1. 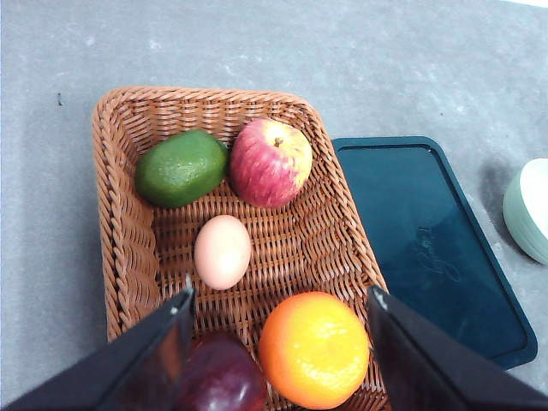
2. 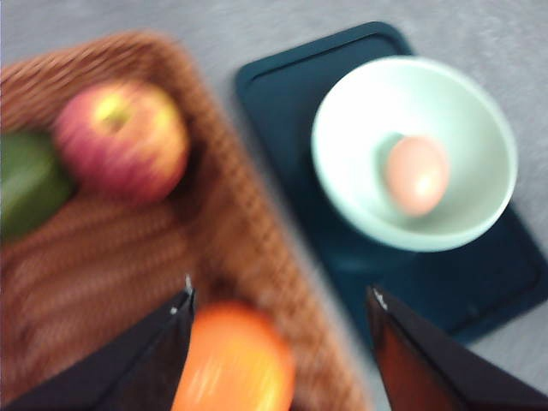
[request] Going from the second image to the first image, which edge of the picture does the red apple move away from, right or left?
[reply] left
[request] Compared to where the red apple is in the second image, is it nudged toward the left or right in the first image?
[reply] right
